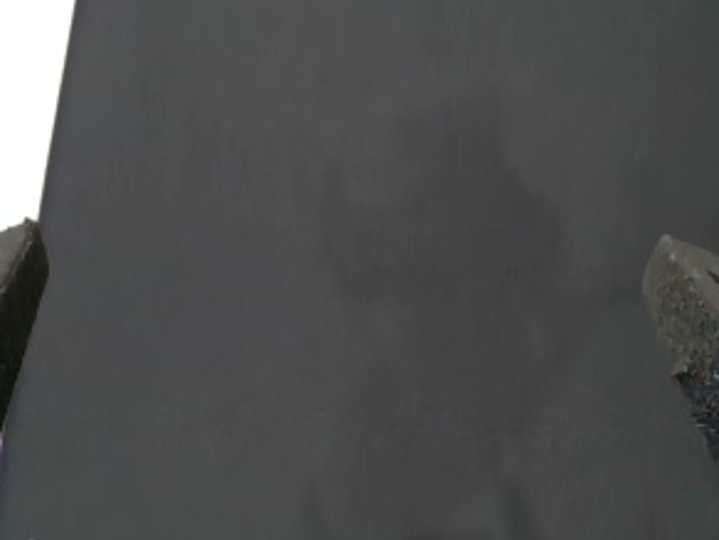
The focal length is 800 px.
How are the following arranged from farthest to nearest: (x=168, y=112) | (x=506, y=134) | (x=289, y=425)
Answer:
(x=168, y=112)
(x=506, y=134)
(x=289, y=425)

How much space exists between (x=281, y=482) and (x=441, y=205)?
0.585 feet

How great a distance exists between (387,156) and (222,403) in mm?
172

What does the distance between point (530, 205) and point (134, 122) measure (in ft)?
0.82

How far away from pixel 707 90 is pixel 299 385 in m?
0.28

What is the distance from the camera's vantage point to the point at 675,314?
12.2 centimetres

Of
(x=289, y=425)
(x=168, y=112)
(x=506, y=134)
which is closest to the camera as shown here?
(x=289, y=425)

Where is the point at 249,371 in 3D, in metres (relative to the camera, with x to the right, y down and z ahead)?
(-0.063, 0.057, 0.449)

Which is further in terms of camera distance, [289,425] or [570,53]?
[570,53]

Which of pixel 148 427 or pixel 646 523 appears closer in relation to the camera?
pixel 646 523

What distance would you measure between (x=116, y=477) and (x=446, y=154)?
10.42 inches

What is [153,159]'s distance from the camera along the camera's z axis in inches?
19.42

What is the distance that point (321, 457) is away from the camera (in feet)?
1.42

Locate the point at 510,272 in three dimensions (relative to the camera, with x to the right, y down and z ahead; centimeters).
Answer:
(8.1, 0.1, 44.8)

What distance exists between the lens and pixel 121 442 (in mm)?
445

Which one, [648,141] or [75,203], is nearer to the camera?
[648,141]

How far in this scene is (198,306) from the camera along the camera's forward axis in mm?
463

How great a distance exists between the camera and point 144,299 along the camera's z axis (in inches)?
18.43

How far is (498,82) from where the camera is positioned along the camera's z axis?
48.1 cm

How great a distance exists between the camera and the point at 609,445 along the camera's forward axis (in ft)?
1.37

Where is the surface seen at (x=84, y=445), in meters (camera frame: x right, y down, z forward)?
(-0.159, 0.101, 0.447)

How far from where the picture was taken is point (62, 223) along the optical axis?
1.604 ft

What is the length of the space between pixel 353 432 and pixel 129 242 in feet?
0.59
